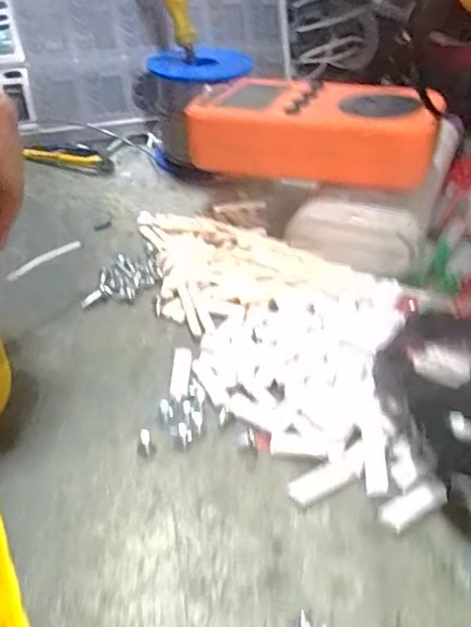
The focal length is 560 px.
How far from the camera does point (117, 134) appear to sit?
395 mm

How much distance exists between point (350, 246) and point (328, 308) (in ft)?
0.127

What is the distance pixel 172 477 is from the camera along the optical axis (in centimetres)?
18.1

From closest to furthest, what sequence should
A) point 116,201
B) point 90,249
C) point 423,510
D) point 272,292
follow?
1. point 423,510
2. point 272,292
3. point 90,249
4. point 116,201

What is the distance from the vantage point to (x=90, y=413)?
0.666 ft

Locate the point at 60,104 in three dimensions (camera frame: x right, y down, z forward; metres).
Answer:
(-0.120, -0.143, 0.381)

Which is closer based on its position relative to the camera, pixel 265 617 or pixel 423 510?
pixel 265 617

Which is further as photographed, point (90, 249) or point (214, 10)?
point (214, 10)

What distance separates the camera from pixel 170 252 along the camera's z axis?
11.04 inches

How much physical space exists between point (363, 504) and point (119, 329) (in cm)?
12.2

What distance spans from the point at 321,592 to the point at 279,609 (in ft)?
0.040

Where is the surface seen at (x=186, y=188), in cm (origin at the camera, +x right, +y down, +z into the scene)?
(-3.1, -7.8, 34.6)

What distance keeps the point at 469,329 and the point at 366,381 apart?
0.159ft

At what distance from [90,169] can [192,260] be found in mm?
135

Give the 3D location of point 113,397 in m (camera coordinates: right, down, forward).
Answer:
(-0.045, 0.031, 0.209)

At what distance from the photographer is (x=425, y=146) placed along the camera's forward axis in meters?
0.253

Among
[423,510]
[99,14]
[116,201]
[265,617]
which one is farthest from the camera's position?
[99,14]

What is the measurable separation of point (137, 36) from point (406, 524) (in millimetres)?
357

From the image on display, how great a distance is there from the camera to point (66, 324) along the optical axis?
240 mm

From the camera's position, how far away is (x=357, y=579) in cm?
15.4

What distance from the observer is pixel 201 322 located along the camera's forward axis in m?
0.238

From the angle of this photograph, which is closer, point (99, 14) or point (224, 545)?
point (224, 545)

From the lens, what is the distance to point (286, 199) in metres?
0.334
